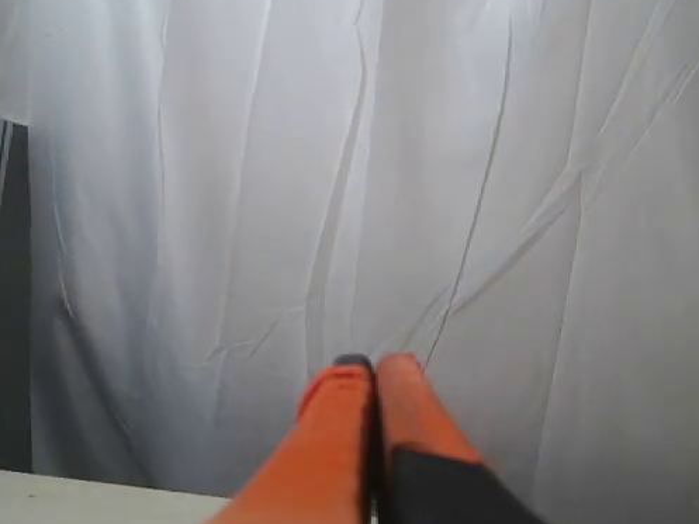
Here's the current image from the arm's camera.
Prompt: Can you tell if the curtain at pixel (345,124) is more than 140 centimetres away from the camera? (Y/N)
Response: N

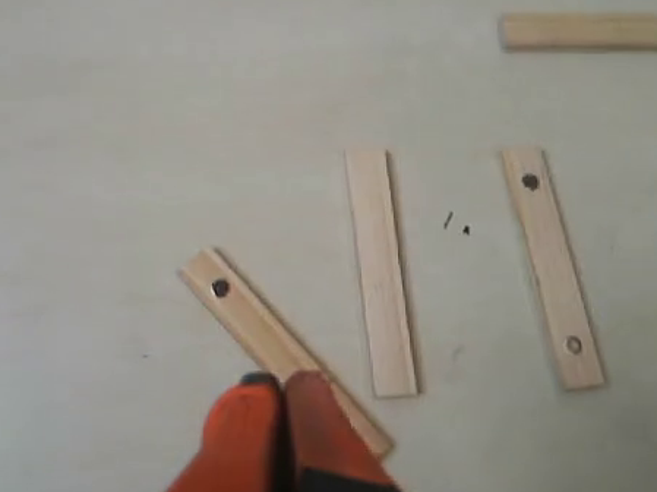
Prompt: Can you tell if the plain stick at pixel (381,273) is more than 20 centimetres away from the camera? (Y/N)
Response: Y

